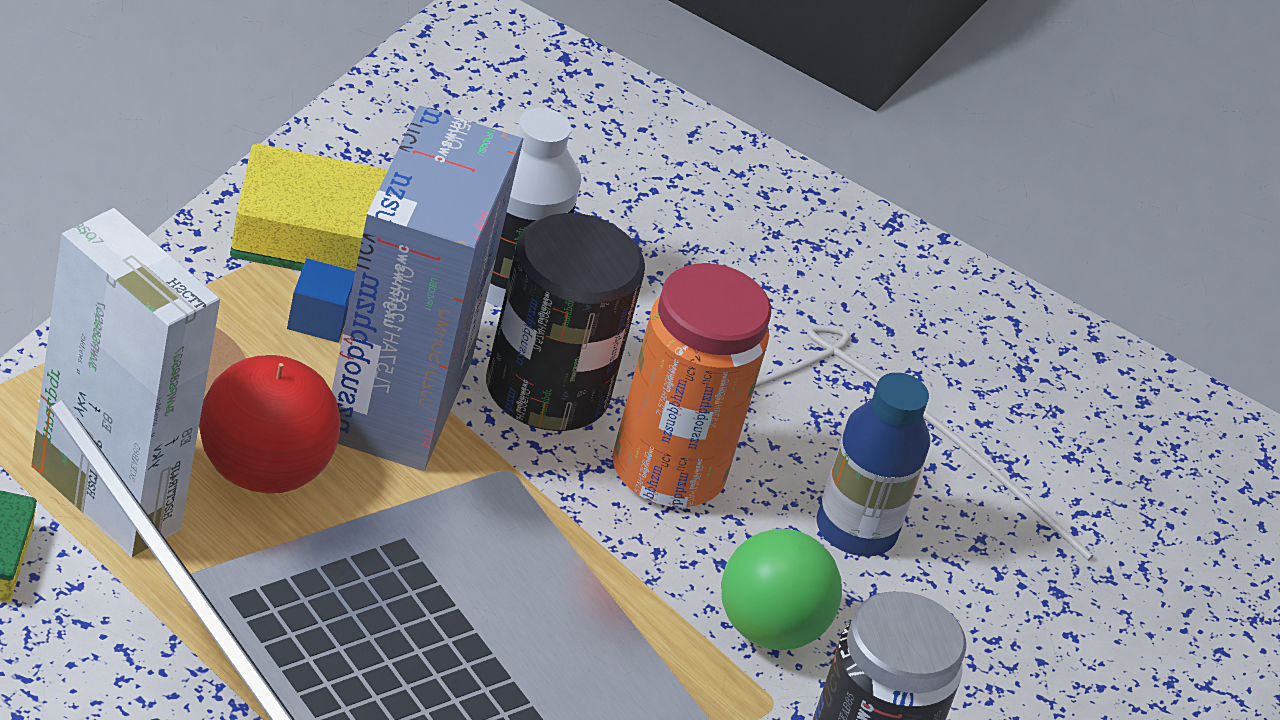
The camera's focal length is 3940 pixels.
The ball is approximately 7 cm in width.
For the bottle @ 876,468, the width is 5 cm.
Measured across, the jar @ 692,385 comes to 7 cm.
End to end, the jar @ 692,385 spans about 15 cm.
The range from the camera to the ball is 214 cm.
